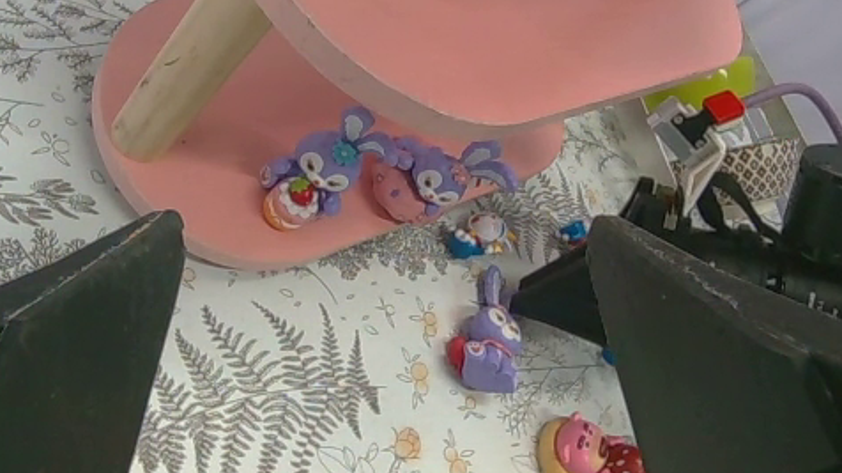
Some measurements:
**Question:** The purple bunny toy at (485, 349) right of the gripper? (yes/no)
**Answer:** yes

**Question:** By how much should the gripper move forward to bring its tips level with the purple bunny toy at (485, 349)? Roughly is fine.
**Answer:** 10 cm forward.

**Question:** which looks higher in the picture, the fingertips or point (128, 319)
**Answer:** The fingertips.

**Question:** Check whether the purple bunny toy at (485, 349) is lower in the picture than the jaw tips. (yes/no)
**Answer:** Yes.

